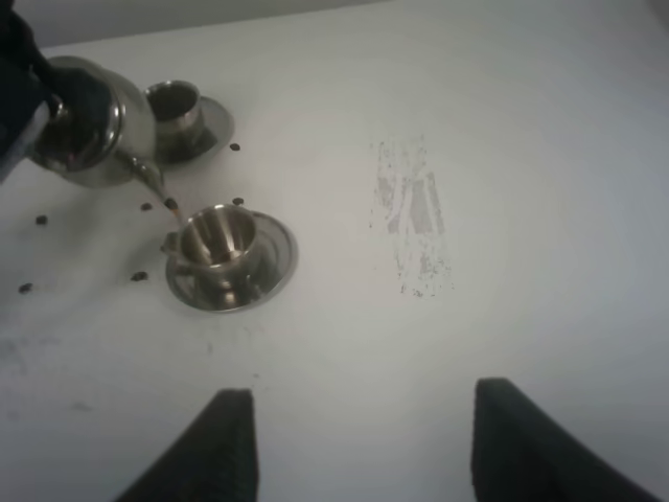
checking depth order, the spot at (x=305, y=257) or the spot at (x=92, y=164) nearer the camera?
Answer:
spot at (x=92, y=164)
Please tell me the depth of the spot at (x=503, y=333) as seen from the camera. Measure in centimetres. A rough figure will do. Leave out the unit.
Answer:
41
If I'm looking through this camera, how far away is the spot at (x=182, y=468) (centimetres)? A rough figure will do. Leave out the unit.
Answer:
9
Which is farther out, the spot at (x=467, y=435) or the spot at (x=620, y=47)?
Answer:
spot at (x=620, y=47)
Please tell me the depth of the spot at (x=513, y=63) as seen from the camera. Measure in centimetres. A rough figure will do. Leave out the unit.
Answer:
59
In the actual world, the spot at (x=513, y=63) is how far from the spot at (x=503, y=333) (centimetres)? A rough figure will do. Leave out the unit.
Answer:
29
